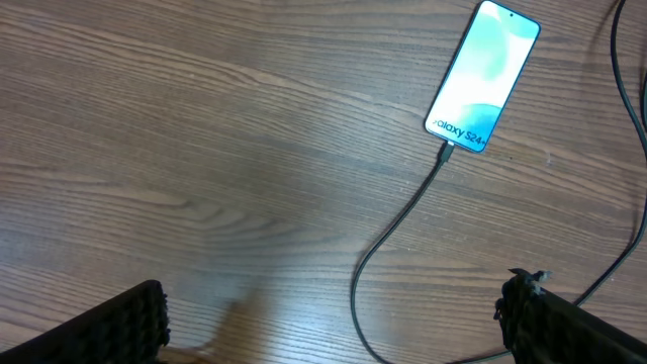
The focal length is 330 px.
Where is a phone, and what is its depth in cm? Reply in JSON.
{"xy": [501, 34], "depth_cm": 36.1}
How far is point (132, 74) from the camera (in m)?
0.361
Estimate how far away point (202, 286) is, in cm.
38.9
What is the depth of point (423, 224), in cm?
39.0
